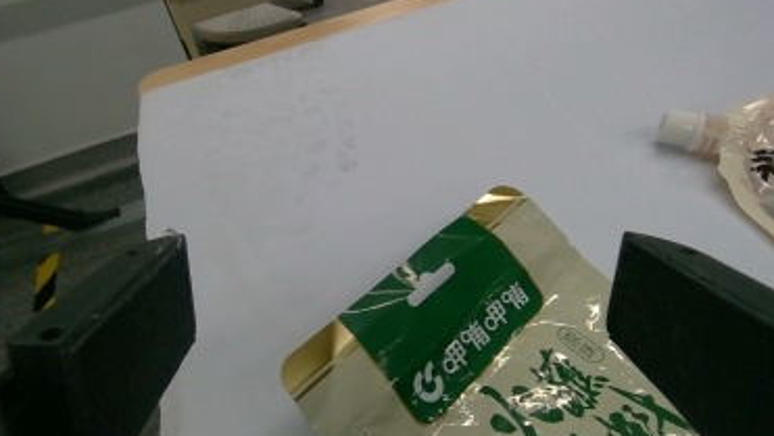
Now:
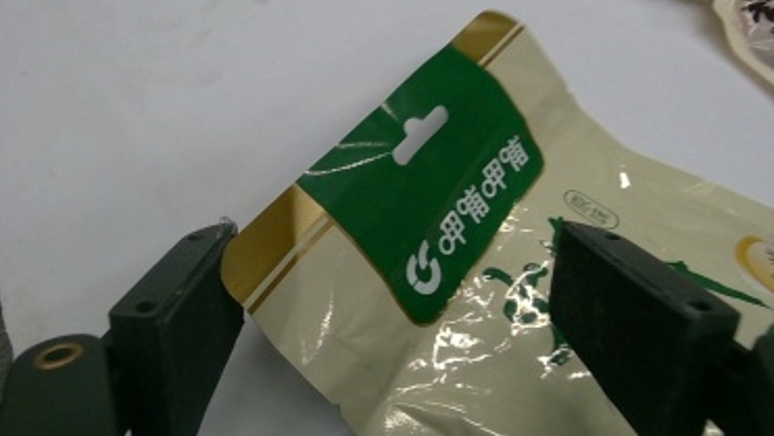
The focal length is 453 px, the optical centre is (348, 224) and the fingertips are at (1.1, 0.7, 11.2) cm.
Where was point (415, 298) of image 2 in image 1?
[420, 404]
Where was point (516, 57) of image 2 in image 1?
[520, 221]
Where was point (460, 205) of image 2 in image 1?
[463, 335]
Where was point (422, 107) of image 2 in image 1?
[434, 264]
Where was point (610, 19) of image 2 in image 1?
[626, 178]
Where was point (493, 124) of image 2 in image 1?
[496, 273]
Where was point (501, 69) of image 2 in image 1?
[506, 231]
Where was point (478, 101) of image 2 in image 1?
[483, 257]
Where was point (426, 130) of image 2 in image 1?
[436, 281]
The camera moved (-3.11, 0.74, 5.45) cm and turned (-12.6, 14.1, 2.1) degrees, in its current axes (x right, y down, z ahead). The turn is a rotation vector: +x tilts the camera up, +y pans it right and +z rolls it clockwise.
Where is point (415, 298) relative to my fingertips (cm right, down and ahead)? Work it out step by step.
In image 1: (420, 404)
Lens distortion: small
With the camera's turn undone = (420, 404) rotated by (12.6, -14.1, -2.1) degrees = (311, 294)
Parallax in x = 311 - 415 = -104 px
Pixels from centre = 311 - 348 = -37 px
Depth = (focal length * move right - pixels from centre * move ahead) / parallax = (453 * (-3.11) - (-37) * 5.45) / (-104) = (-1408.83 - (-201.65)) / (-104) = -1207.18 / (-104) = 11.6 cm
Right of the camera = (x - centre x) * depth / focal length = (415 - 348) * 11.6 / 453 = 1.7 cm
Down from the camera = (y - centre y) * depth / focal length = (298 - 224) * 11.6 / 453 = 1.9 cm
From the fingertips = (right, down, depth) - fingertips = (1.7, 1.9, 11.6) - (1.1, 0.7, 11.2) = (0.6, 1.2, 0.4) cm
Between the fingers? maybe
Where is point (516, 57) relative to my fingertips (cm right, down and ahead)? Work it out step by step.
In image 1: (520, 221)
Lens distortion: small
With the camera's turn undone = (520, 221) rotated by (12.6, -14.1, -2.1) degrees = (402, 118)
Parallax in x = 402 - 516 = -114 px
Pixels from centre = 402 - 348 = 54 px
Depth = (focal length * move right - pixels from centre * move ahead) / parallax = (453 * (-3.11) - 54 * 5.45) / (-114) = (-1408.83 - 294.3) / (-114) = -1703.13 / (-114) = 14.9 cm
Right of the camera = (x - centre x) * depth / focal length = (516 - 348) * 14.9 / 453 = 5.5 cm
Down from the camera = (y - centre y) * depth / focal length = (57 - 224) * 14.9 / 453 = -5.5 cm
From the fingertips = (right, down, depth) - fingertips = (5.5, -5.5, 14.9) - (1.1, 0.7, 11.2) = (4.4, -6.2, 3.7) cm
Between the fingers? no
